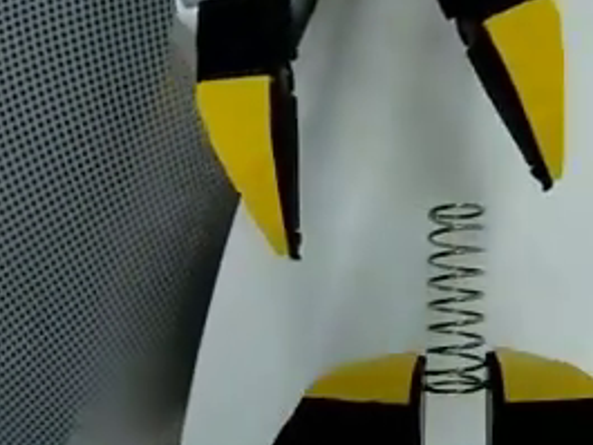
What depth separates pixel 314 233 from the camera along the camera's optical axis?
227 mm

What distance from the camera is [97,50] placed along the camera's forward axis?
0.640ft

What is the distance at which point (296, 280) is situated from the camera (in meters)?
0.226

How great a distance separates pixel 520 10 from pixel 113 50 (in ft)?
0.588

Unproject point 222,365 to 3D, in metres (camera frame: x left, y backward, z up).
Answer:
(0.040, -0.232, -0.072)

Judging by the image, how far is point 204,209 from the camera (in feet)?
0.906

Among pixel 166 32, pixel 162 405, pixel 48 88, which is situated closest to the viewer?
pixel 48 88

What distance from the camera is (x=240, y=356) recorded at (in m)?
0.229

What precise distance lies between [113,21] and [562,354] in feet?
0.831

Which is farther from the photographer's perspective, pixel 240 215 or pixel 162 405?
pixel 162 405

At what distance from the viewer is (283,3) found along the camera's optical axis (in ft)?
0.392

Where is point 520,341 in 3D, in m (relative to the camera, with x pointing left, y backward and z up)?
(-0.095, -0.189, -0.056)

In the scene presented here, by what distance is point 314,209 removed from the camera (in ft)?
0.751

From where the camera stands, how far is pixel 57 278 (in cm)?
21.0

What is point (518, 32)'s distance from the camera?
0.326ft

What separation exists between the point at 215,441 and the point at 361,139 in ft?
0.567

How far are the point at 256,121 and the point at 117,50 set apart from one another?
12.9cm

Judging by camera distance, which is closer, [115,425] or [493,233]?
[493,233]

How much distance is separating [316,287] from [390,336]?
0.041 metres

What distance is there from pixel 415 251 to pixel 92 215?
155mm

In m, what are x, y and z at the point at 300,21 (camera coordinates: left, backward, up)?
(0.001, -0.258, 0.115)

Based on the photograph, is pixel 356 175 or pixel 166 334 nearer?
pixel 356 175

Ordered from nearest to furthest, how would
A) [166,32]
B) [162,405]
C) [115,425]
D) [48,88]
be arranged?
[48,88] < [166,32] < [115,425] < [162,405]
